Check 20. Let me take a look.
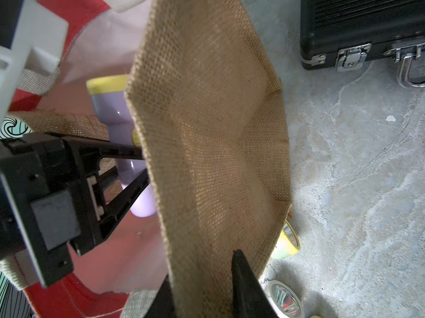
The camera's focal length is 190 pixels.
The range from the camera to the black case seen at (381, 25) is 18 cm.
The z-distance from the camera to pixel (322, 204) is 25 cm.
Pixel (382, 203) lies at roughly 22 cm from the camera.
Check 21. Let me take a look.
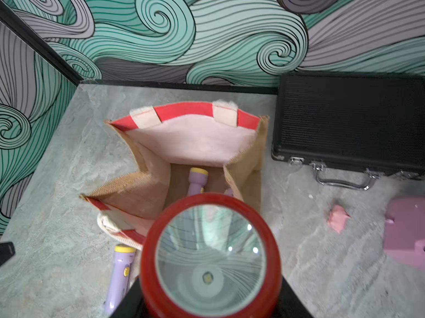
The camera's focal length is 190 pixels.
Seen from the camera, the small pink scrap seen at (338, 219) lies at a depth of 38 cm.
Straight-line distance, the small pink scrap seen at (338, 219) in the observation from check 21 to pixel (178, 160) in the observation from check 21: 36 cm.
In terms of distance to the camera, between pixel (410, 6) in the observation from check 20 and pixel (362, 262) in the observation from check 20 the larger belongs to pixel (362, 262) in the observation from check 20.
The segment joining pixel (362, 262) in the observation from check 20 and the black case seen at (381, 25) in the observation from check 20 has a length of 24 cm.
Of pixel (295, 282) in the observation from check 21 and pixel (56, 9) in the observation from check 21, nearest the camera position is pixel (295, 282) in the observation from check 21.
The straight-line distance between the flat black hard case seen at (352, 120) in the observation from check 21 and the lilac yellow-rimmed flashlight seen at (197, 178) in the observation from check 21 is 36 cm.
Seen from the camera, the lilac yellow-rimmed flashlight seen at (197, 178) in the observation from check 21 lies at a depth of 45 cm.
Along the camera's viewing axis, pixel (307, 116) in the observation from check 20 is 26 cm out.
